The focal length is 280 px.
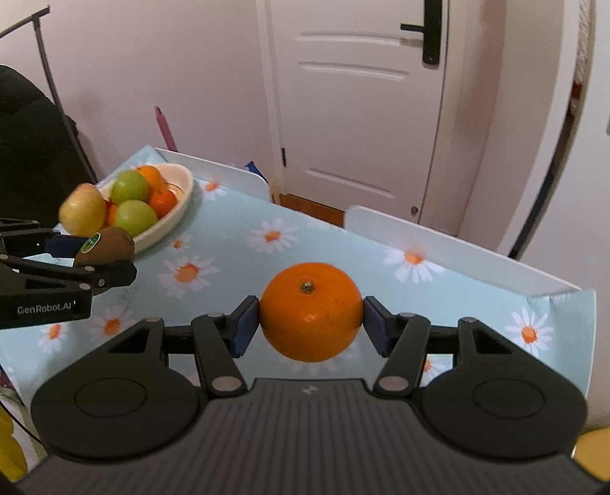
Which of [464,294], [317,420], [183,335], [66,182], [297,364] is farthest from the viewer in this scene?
[66,182]

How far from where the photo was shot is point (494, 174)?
0.497 metres

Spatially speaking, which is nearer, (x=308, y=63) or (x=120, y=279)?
(x=120, y=279)

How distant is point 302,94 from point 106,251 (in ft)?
4.005

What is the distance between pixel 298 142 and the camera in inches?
54.48

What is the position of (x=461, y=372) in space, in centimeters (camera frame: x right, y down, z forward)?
(3.7, 3.4, 5.6)

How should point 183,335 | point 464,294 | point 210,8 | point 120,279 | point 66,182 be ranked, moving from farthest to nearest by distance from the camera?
1. point 210,8
2. point 66,182
3. point 464,294
4. point 120,279
5. point 183,335

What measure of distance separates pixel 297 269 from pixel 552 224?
0.295m

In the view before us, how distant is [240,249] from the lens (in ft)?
0.988

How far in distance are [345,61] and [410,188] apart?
618 millimetres

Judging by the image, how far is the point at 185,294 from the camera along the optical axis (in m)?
0.260

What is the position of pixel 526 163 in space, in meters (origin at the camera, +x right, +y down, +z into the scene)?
(0.247, -0.079, 0.245)

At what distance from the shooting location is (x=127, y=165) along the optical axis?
403 millimetres

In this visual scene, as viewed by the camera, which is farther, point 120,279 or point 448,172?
point 448,172

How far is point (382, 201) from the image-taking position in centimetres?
134.0

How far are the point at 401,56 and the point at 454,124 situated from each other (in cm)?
32.1

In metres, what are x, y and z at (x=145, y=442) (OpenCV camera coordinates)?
(-0.029, 0.038, 0.034)

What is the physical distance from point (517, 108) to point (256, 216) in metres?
0.438

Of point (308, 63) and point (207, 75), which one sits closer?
point (207, 75)

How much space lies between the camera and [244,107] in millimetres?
1201

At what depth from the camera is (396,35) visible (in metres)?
0.814

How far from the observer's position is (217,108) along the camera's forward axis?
1.075m

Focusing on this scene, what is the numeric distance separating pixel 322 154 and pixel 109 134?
3.157 ft
